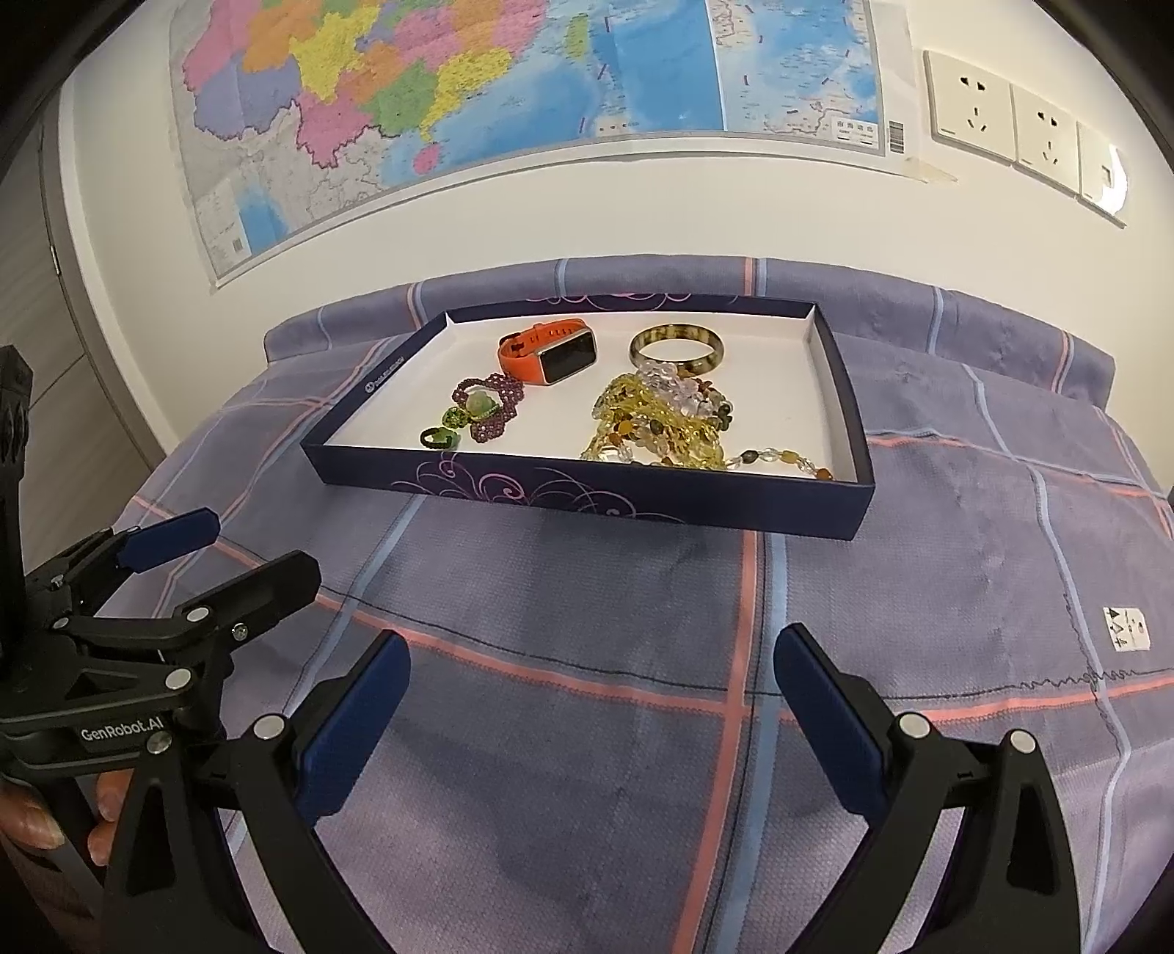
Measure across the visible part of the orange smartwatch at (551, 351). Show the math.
True span ≈ 6.3 cm
Edges: (502, 371), (594, 335)
Apparent span = √((594 − 502)² + (371 − 335)²) = 99 px
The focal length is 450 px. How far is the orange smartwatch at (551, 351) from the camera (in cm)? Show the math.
Depth = focal length × true span / apparent span = 450 × 6.3 / 99 = 28.6 cm
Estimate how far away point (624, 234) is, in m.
0.340
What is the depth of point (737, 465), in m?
0.201
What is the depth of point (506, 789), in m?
0.118
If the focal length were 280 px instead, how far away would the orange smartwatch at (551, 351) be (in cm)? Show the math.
Depth = focal length × true span / apparent span = 280 × 6.3 / 99 = 17.8 cm
